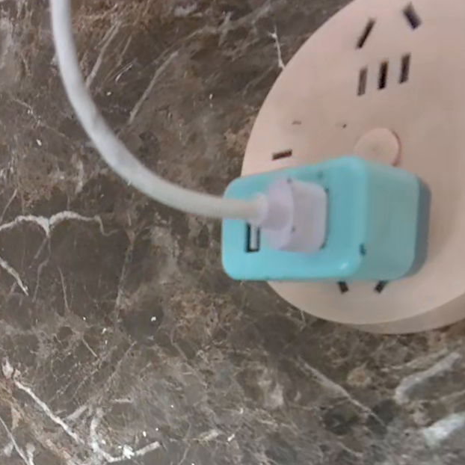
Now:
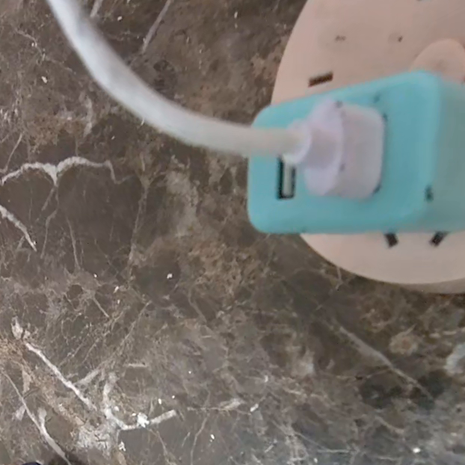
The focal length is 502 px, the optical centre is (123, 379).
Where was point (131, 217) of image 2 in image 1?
[118, 265]
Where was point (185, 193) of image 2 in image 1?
[167, 245]
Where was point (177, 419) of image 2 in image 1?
[160, 449]
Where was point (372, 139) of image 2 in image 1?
[317, 207]
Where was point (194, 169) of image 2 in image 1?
[176, 225]
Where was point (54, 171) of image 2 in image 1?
[47, 223]
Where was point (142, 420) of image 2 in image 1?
[127, 452]
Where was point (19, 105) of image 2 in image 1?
[15, 163]
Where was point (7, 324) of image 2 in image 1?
out of view
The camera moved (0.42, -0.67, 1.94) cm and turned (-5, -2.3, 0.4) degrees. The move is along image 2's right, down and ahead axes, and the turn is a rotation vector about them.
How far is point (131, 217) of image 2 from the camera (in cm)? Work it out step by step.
In image 1: (118, 265)
Lens distortion: small, but non-square pixels can throw off triangulation
Estimated depth ≈ 26.2 cm
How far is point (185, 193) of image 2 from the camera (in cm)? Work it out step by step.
In image 1: (167, 245)
Lens distortion: small, but non-square pixels can throw off triangulation
Estimated depth ≈ 23.4 cm
